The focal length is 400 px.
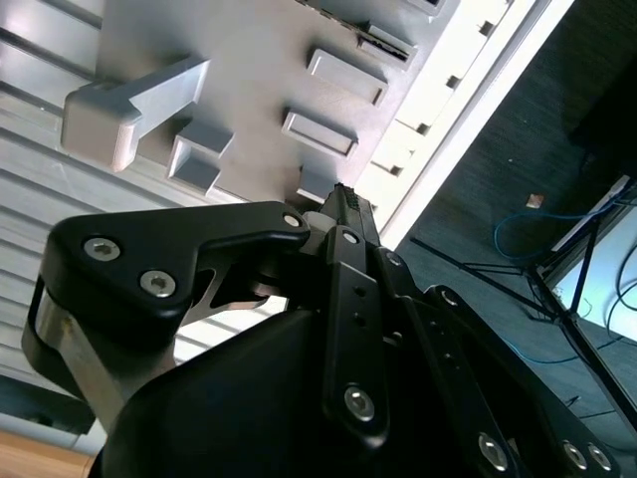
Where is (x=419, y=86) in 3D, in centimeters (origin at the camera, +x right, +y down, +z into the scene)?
(7.6, -11.1, 29.2)

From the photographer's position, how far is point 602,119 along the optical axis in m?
1.102

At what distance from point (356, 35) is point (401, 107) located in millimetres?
62

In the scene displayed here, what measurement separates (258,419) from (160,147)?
30.1 cm

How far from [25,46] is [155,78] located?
156 millimetres

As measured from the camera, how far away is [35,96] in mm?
309

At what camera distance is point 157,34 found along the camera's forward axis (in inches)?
10.86

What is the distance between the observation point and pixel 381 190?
34.0cm

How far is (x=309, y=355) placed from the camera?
80mm

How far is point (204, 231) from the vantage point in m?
0.096

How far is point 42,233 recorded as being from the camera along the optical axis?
1.238 feet

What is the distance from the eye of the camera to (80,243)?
75mm

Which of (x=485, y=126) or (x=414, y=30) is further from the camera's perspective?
(x=485, y=126)

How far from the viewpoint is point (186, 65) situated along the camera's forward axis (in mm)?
260

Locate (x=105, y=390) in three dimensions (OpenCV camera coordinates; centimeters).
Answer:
(-3.8, 2.8, 7.0)

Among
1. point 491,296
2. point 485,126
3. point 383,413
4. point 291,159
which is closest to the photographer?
point 383,413

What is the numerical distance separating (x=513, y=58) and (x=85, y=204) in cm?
37.5

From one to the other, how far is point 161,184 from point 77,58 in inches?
4.40

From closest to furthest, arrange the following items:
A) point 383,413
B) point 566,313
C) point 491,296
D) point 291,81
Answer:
point 383,413 < point 291,81 < point 566,313 < point 491,296

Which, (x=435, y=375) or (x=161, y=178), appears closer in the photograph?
(x=435, y=375)

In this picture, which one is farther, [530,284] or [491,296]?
[491,296]

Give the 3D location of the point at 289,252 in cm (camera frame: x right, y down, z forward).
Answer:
(-0.8, 0.5, 11.4)

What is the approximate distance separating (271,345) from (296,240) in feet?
0.133
